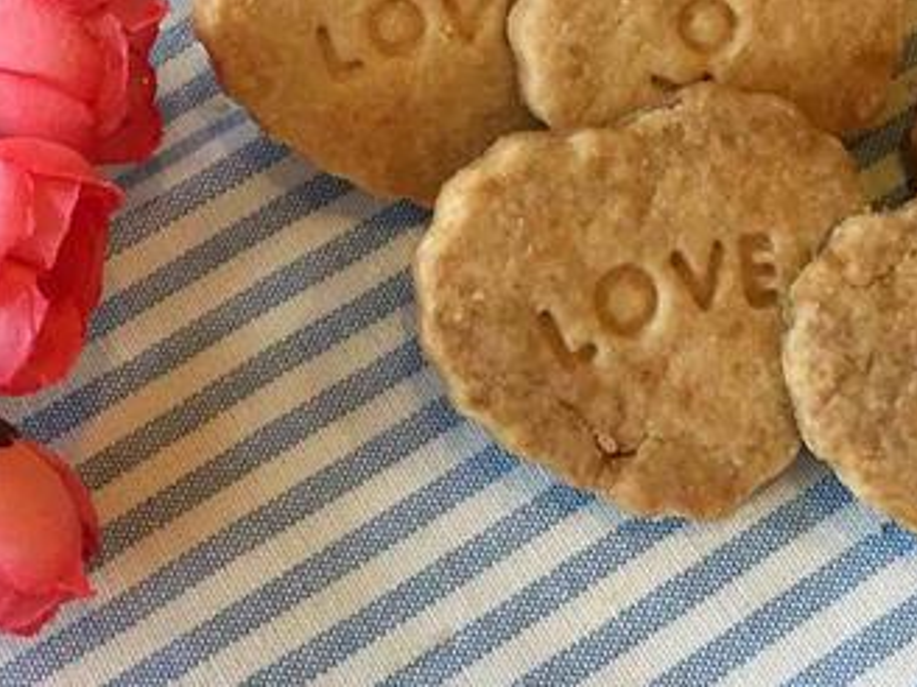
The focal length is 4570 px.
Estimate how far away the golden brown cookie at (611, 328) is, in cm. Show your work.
Endpoints: (435, 205), (863, 205)
Physical size ≈ 4.8 cm
Size in pixels = 863 - 435 = 428 px
Depth = focal length · physical size / size in pixels = 4570 · 4.8 / 428 = 51.3 cm
